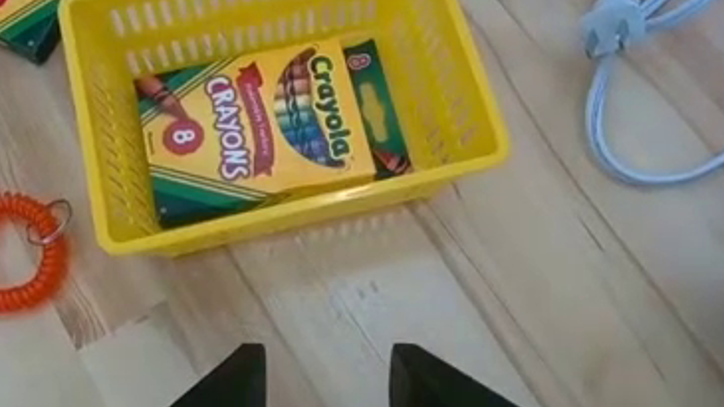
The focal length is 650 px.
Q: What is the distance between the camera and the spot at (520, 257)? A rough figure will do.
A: That's 12 inches.
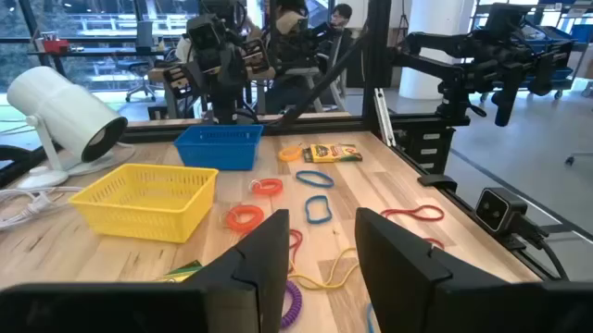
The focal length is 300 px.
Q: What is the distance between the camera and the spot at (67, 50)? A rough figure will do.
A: That's 137 inches.
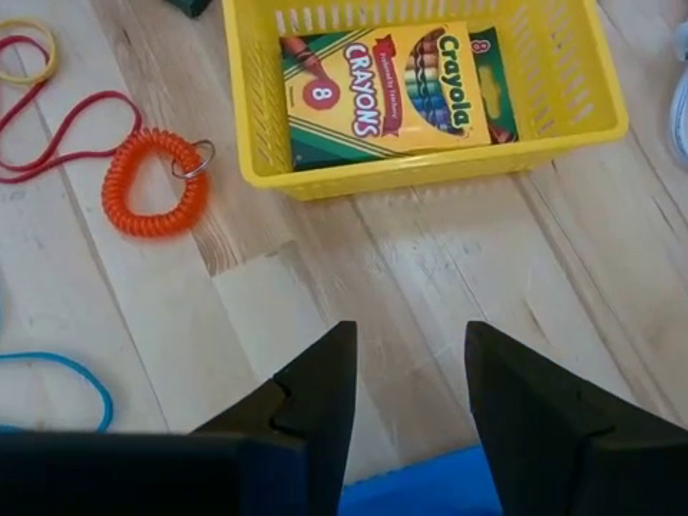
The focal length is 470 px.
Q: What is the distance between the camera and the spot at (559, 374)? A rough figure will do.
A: That's 3 inches.
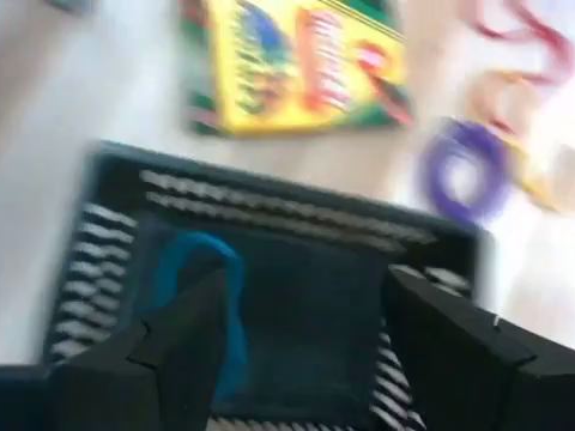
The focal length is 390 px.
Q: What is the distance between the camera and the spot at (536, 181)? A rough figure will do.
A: That's 9 inches.
